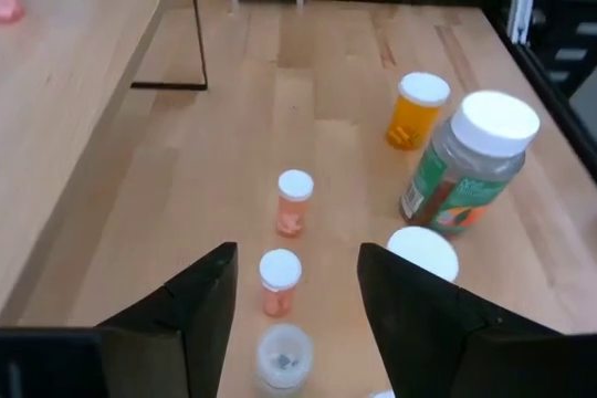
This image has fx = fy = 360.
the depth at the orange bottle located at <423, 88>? The orange bottle located at <423, 88> sits 348 mm from the camera.
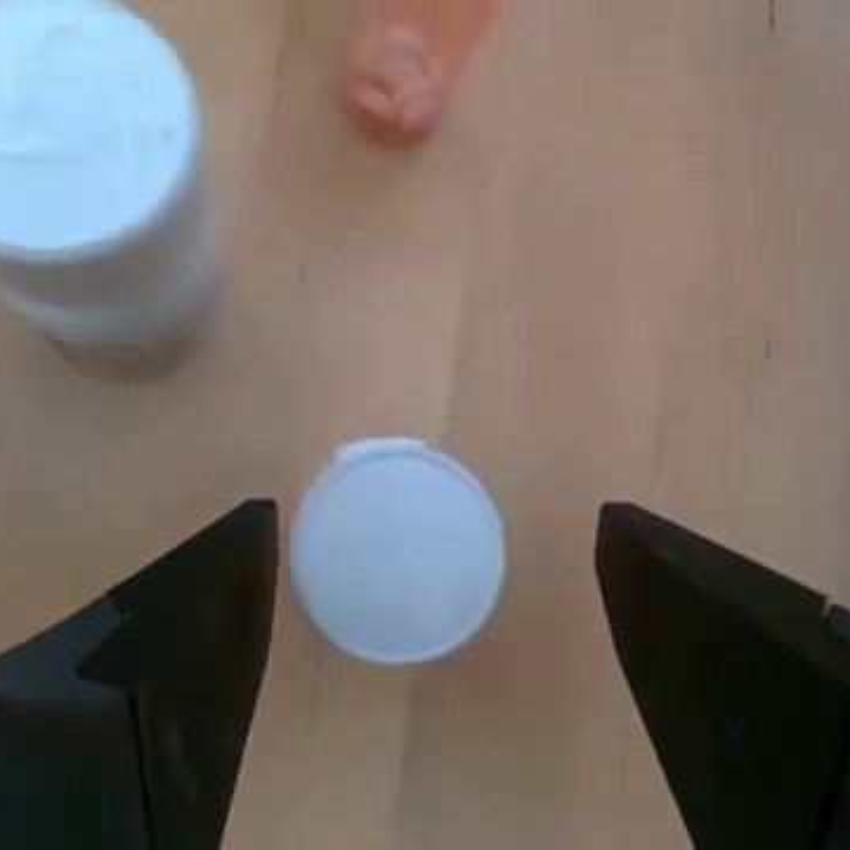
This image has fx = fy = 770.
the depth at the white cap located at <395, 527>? The white cap located at <395, 527> sits 82 mm from the camera.
